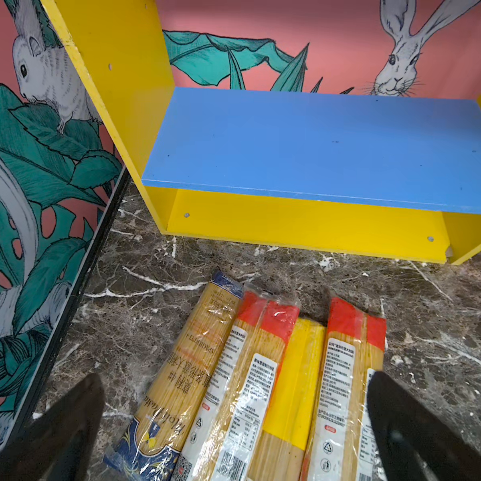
How far does the hand need to go straight ahead to be even with the white label near x=237, y=451?
Approximately 4.1 in.
How far vertically does the white label near x=237, y=451 sit from the gripper's forward line, in the gripper's own frame?
10.1 in down.
